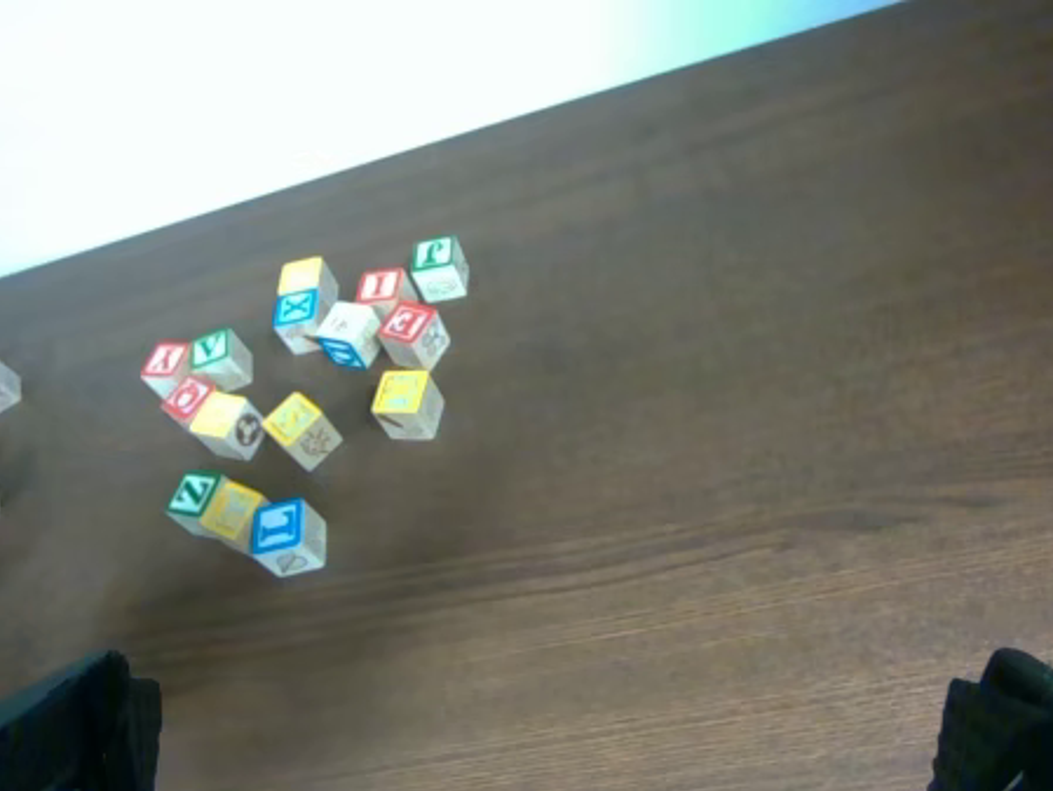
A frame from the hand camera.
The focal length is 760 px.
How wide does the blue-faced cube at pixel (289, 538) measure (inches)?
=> My estimate is 1.5 in.
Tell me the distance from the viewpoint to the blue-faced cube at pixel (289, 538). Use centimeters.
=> About 41.5 cm.
